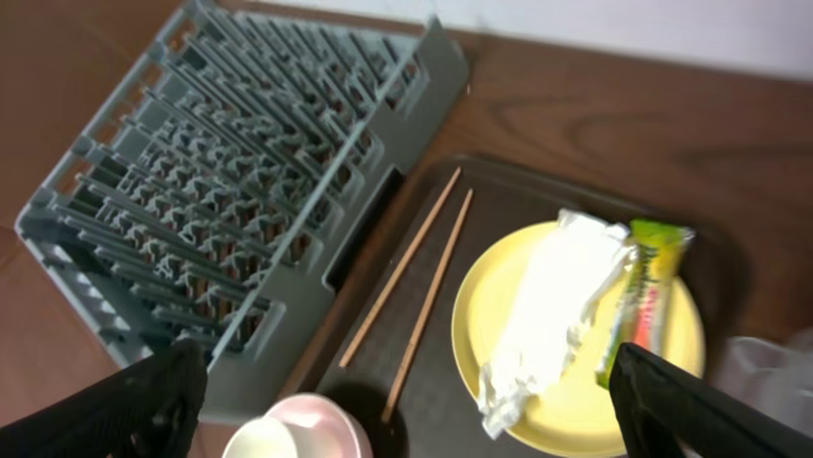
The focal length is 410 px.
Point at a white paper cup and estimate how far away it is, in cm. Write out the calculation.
Position in the image: (267, 438)
Edge pixels: (231, 437), (333, 437)
Apparent size = 333 - 231 = 102 px
True size ≈ 8.1 cm
Distance from the camera = focal length · true size / apparent size = 410 · 8.1 / 102 = 32.6 cm
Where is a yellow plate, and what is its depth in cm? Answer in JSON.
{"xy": [565, 426], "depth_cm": 31.8}
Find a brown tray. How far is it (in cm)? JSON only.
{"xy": [521, 197], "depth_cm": 41.1}
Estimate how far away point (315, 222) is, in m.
0.41
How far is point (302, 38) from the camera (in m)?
0.56
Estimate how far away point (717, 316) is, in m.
0.31
